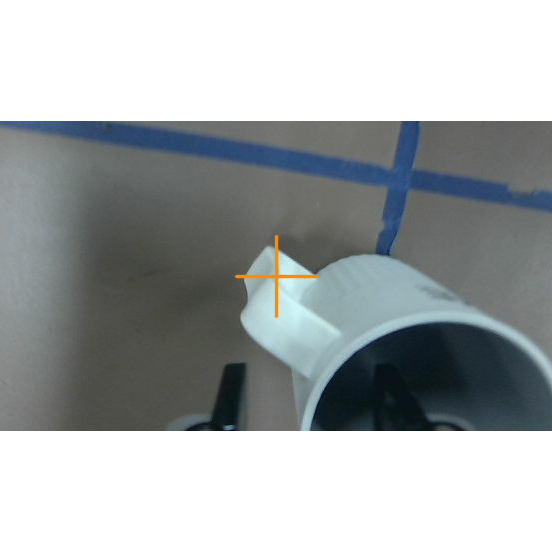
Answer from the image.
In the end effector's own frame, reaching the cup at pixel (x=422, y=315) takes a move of 1.3 in right, 1.3 in up and 0.6 in back.
